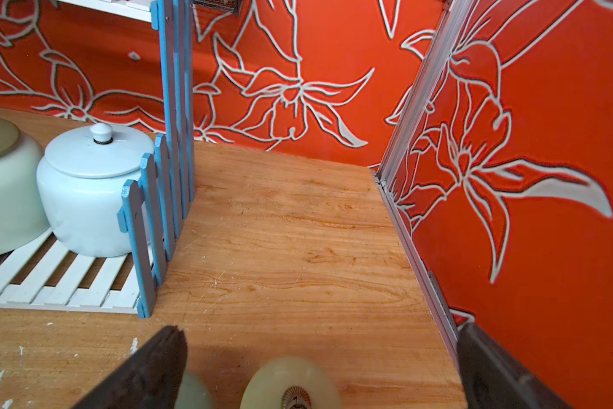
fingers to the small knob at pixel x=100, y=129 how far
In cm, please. 33.1
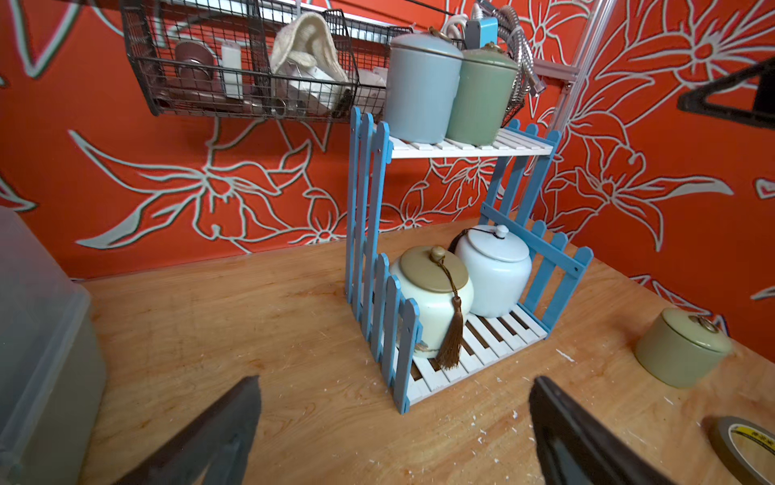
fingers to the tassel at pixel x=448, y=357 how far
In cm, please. 29.2
